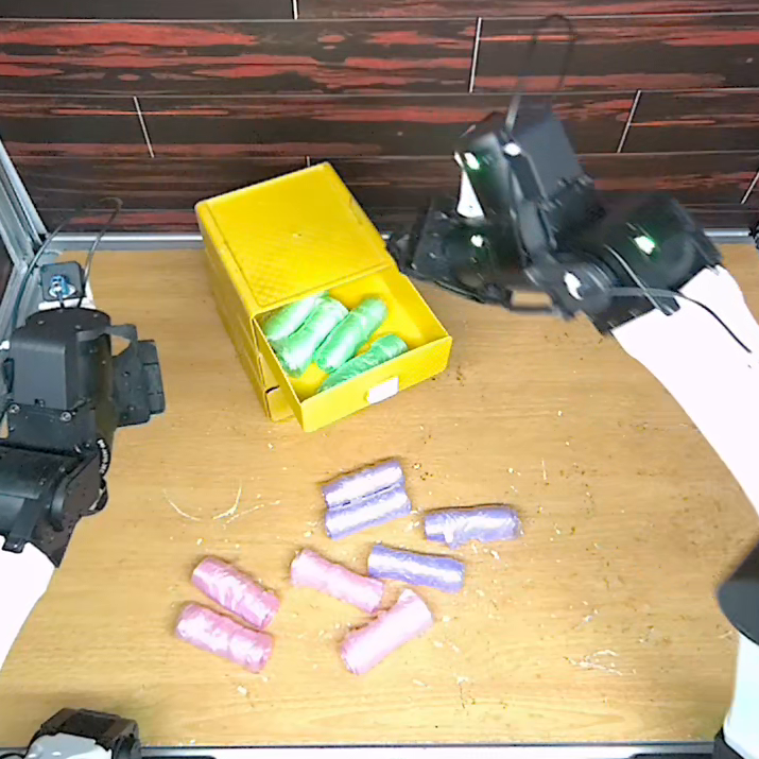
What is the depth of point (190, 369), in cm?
108.3
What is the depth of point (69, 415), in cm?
52.5
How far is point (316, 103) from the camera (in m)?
1.063
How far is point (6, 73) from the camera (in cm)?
101.8
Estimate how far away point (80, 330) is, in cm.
53.5
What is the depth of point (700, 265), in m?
0.470
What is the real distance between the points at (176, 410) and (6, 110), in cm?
48.1
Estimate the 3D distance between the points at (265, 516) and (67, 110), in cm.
61.2
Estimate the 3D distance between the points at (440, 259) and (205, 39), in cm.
54.7
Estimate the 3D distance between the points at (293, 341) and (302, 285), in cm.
6.5
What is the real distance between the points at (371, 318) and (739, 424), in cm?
49.5
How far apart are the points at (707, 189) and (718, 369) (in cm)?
83.9
